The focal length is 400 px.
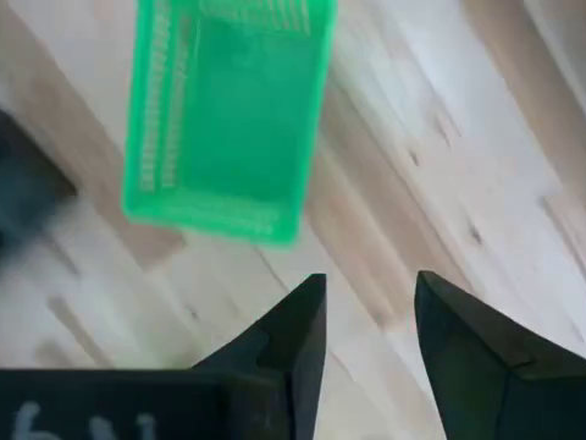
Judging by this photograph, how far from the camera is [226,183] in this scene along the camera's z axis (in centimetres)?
30.4

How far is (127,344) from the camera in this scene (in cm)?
34.8

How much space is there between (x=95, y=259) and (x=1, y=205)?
84 mm

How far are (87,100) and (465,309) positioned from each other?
0.315 metres

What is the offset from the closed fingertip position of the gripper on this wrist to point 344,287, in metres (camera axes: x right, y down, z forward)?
(0.019, 0.035, 0.203)

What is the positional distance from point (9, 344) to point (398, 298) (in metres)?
0.337

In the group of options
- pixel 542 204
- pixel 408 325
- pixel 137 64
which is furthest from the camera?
pixel 408 325

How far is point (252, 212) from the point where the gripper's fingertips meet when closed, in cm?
18.6

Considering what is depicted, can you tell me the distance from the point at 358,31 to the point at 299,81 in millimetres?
53

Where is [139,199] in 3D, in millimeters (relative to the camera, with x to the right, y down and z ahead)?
(-97, -13, 264)

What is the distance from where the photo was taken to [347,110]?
0.918 feet

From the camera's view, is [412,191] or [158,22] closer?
[158,22]

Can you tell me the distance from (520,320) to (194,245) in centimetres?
26.6

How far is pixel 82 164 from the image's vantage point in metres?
0.319

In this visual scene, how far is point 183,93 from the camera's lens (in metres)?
0.288

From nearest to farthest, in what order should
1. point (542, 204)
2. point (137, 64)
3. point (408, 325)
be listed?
point (137, 64), point (542, 204), point (408, 325)

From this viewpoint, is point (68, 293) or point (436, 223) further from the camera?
point (68, 293)

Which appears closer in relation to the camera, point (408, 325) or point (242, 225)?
point (242, 225)

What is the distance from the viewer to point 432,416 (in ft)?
1.062

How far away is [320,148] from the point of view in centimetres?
28.9

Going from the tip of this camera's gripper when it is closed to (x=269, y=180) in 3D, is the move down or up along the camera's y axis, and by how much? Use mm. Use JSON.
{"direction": "up", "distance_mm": 49}

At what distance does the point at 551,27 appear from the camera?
21.6 centimetres

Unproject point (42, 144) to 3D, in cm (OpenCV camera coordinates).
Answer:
(-19.0, -5.7, 32.0)

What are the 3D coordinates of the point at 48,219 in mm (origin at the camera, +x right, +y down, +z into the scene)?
(-191, 0, 328)

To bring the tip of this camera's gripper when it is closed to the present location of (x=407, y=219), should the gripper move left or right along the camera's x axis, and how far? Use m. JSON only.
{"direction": "right", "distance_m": 0.064}

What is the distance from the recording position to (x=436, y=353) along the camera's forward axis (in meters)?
0.085

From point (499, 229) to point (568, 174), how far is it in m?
0.062
